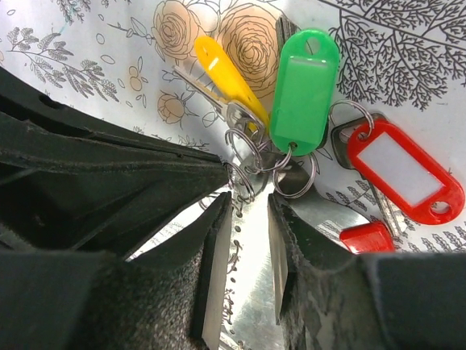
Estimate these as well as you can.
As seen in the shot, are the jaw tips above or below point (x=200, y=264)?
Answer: above
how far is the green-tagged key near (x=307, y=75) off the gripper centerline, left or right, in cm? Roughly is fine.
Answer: 2 centimetres right
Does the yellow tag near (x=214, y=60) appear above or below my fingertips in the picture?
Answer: above
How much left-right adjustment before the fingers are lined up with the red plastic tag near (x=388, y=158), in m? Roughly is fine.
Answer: 0.05 metres right
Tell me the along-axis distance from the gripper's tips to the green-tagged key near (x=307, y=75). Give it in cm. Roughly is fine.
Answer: approx. 2 centimetres
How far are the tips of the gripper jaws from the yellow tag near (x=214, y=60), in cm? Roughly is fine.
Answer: approx. 6 centimetres
